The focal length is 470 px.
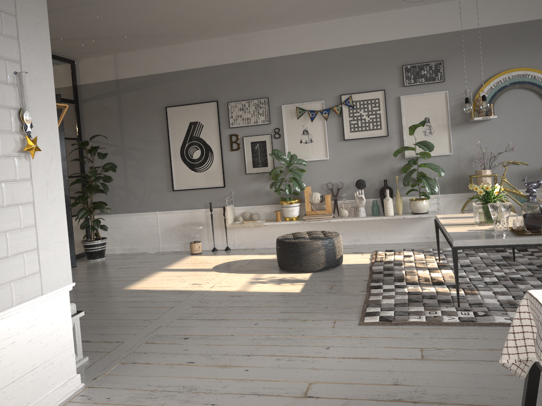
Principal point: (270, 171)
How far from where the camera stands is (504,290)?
370cm

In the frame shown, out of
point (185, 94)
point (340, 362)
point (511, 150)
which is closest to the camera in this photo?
point (340, 362)

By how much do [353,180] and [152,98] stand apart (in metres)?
3.15

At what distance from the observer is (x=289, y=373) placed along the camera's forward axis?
2606 mm

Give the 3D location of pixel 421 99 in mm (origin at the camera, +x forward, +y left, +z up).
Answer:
(5948, -1906, 914)

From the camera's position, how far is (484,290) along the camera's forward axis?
147 inches

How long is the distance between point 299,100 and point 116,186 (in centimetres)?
308

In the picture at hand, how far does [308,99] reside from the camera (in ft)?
20.8

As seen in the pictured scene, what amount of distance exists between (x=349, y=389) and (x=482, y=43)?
15.9ft

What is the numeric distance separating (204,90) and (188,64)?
0.44m

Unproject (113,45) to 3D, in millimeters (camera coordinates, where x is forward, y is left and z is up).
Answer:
(6551, 2210, 1755)

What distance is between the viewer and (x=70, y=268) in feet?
8.65

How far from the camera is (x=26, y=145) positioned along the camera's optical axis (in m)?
2.39

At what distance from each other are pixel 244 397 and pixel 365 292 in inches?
75.2

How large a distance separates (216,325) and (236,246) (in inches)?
124

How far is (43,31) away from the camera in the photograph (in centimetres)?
257

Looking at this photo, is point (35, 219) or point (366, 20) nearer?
point (35, 219)

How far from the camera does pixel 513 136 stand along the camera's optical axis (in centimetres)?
572

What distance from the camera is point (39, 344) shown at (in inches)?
94.7

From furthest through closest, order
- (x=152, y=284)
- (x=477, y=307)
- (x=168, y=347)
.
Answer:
(x=152, y=284) > (x=477, y=307) > (x=168, y=347)

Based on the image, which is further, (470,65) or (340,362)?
(470,65)

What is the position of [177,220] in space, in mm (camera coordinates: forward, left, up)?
(6878, 1372, -723)

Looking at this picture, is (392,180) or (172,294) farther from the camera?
(392,180)
